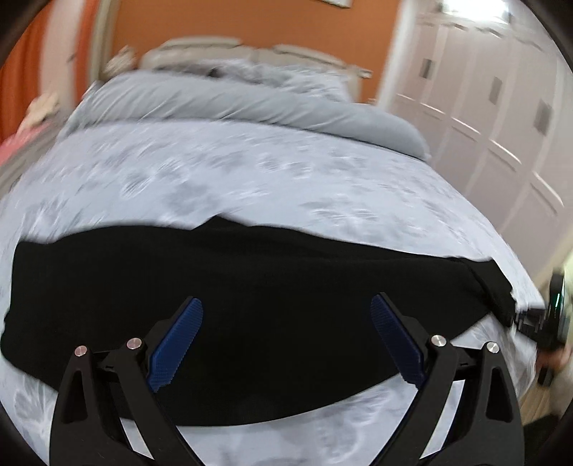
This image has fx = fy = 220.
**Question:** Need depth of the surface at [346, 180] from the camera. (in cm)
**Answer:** 51

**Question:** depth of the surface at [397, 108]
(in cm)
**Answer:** 186

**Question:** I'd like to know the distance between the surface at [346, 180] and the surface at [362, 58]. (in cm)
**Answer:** 204

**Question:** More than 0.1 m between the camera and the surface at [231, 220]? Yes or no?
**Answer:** Yes.

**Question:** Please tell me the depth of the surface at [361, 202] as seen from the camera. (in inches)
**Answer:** 17

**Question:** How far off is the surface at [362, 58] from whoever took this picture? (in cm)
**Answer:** 159

